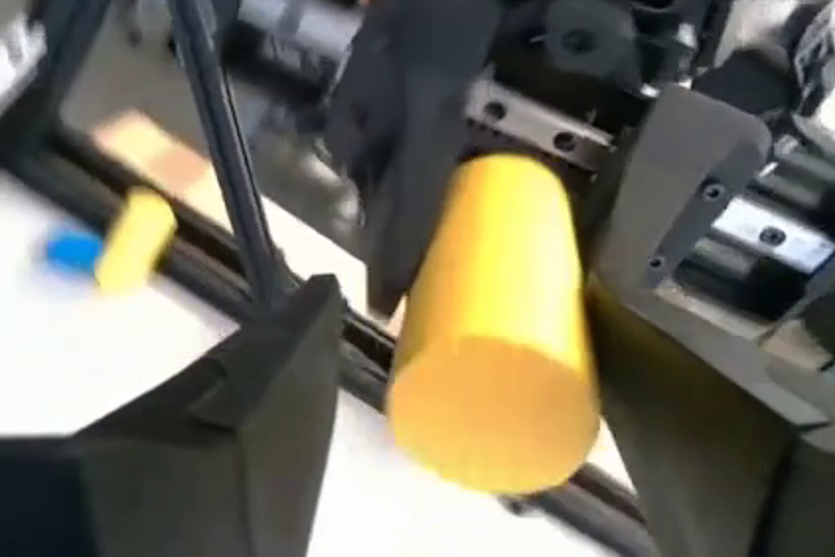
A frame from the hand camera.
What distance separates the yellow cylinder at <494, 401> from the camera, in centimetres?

Looks like 8.6 cm.

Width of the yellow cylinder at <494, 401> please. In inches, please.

Maybe 1.0 in.

